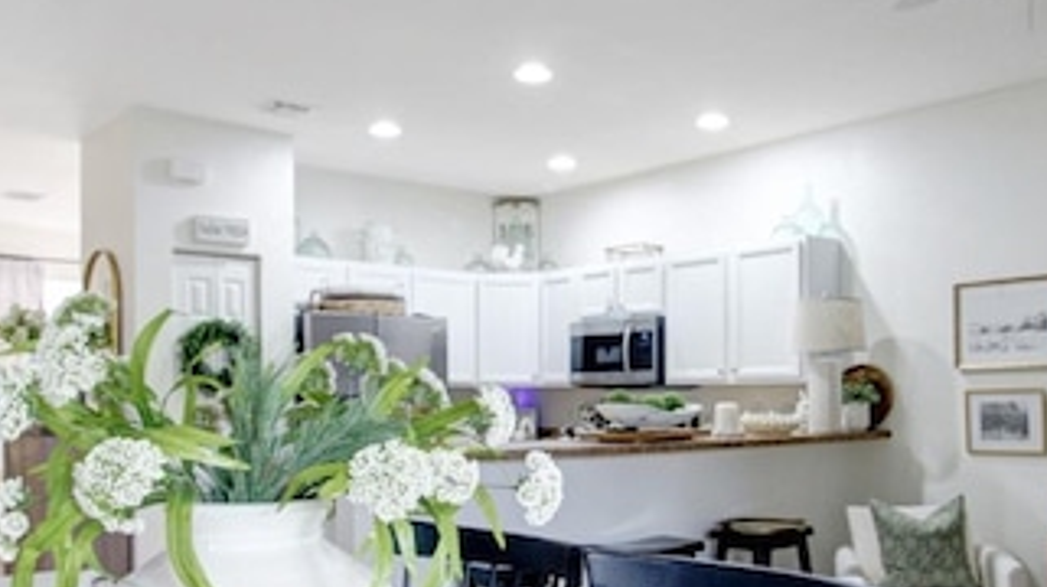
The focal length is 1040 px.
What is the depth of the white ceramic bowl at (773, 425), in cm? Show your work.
Edge pixels: (740, 425), (807, 425)
Actual size: about 37.2 cm
Size in the image = 807 - 740 = 67 px
Depth = focal length * actual size / size in the image = 1040 * 37.2 / 67 = 577.4 cm
